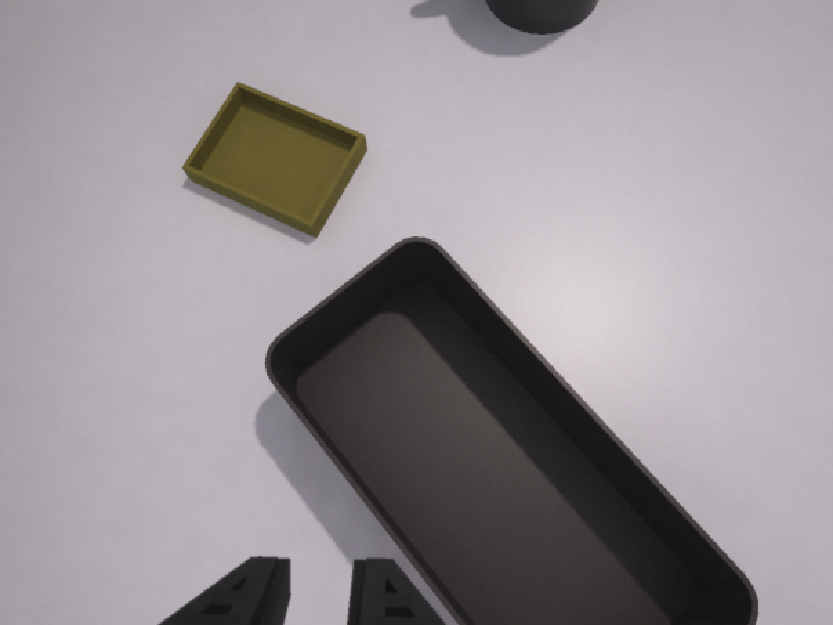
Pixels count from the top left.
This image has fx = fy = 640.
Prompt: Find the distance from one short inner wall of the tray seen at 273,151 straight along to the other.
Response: about 9 cm

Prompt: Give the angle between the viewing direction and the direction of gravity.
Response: about 18 deg

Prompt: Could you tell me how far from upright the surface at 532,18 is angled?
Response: about 0 deg

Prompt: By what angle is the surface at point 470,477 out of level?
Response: about 0 deg

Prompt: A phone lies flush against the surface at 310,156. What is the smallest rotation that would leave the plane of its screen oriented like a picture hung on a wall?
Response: about 90 deg

